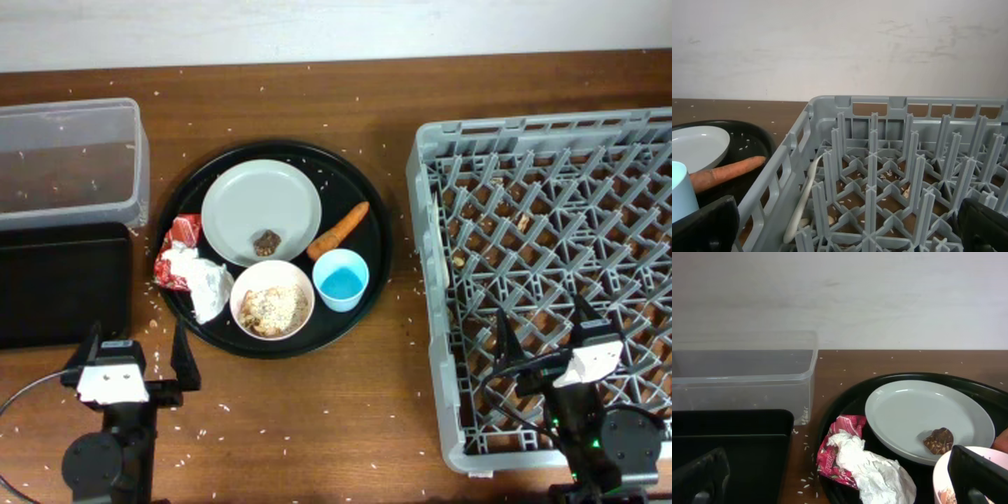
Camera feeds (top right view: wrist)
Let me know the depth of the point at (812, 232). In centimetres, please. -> 26 cm
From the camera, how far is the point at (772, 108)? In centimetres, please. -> 64 cm
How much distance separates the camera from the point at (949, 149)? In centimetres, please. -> 31 cm
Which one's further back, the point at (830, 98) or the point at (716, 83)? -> the point at (716, 83)
